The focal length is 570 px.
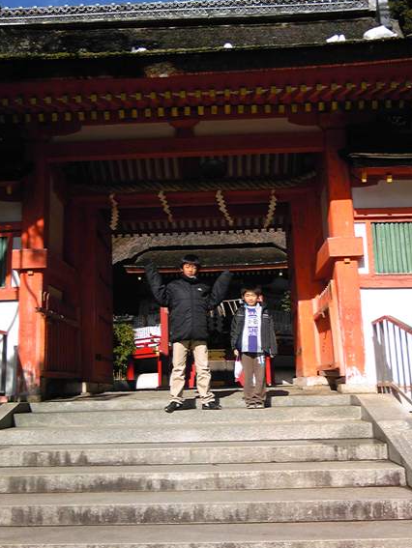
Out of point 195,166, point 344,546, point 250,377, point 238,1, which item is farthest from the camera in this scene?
point 238,1

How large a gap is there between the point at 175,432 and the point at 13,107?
428cm

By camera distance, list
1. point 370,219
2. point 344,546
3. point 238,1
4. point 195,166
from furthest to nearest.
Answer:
point 238,1 > point 195,166 > point 370,219 > point 344,546

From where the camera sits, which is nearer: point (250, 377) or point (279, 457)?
point (279, 457)

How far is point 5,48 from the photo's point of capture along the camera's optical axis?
31.0ft

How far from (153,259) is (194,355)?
9.11 metres

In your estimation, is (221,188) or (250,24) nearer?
(221,188)

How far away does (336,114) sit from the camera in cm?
741

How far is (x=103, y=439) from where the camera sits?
5.11 m

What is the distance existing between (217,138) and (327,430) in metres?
4.26

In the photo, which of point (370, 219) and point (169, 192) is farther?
point (169, 192)

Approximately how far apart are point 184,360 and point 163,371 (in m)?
9.57

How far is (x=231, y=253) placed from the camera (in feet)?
50.5

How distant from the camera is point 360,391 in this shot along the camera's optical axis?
6.50 m

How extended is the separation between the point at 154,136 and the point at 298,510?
5.44 m

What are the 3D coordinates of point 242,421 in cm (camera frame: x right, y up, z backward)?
(34, -140, -538)

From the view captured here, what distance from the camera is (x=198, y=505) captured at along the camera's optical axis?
3719mm

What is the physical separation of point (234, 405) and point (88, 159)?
12.5 ft

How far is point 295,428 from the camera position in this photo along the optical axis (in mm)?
5043

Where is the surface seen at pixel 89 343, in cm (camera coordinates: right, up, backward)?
(-177, -106, -860)

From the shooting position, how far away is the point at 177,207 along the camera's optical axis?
9.85m

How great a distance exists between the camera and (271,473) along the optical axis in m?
4.16

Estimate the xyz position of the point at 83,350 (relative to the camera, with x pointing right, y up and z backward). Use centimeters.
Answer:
(-185, -116, -860)
